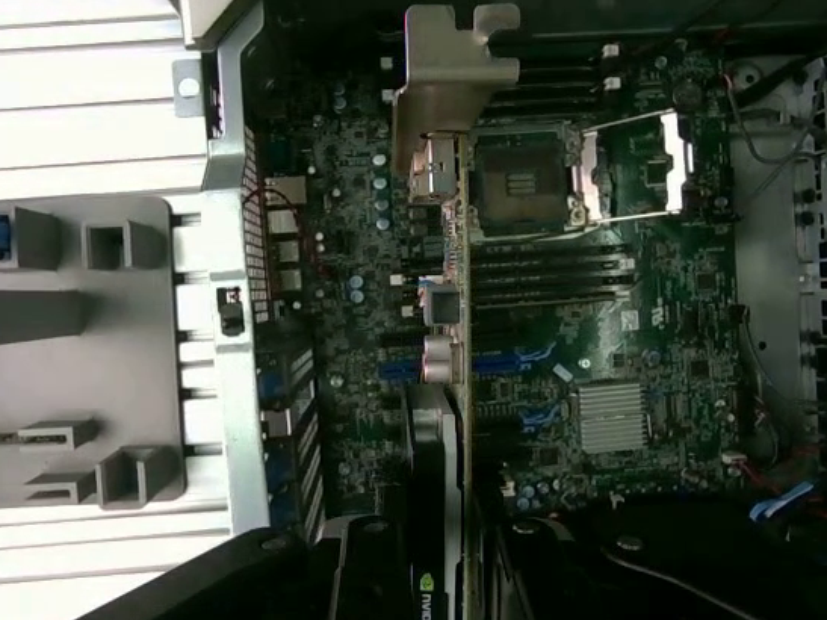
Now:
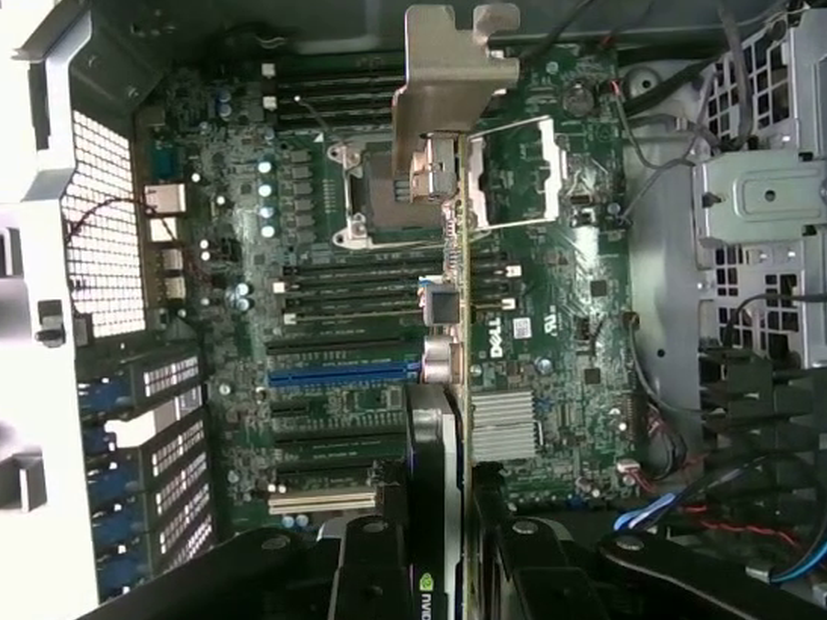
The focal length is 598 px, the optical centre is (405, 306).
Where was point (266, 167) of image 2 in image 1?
[381, 159]
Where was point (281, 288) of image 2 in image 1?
[399, 280]
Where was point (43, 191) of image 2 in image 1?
[218, 179]
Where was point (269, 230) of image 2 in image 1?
[384, 223]
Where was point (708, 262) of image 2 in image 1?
[809, 255]
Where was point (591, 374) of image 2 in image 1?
[698, 366]
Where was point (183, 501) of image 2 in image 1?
[312, 491]
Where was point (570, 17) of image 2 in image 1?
[705, 11]
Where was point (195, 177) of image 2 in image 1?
[311, 170]
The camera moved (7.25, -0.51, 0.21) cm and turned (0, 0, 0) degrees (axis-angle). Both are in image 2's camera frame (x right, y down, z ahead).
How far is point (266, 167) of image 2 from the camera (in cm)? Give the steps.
In image 1: (381, 159)
Lens distortion: small
With the camera's turn undone = (381, 159) rotated by (0, 0, 0) degrees = (381, 159)
Shift in x = 381 − 266 = 115 px
Pixels from centre = 381 − 405 = -24 px
Depth = (focal length × move right − pixels from centre × move ahead) / shift = (598 × 7.25 − (-24) × 0.21) / 115 = (4335.5 − (-5.04)) / 115 = 4340.54 / 115 = 37.7 cm
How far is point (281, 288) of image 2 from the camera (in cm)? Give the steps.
In image 1: (399, 280)
Lens distortion: small
With the camera's turn undone = (399, 280) rotated by (0, 0, 0) degrees = (399, 280)
Shift in x = 399 − 281 = 118 px
Pixels from centre = 399 − 405 = -6 px
Depth = (focal length × move right − pixels from centre × move ahead) / shift = (598 × 7.25 − (-6) × 0.21) / 118 = (4335.5 − (-1.26)) / 118 = 4336.76 / 118 = 36.8 cm
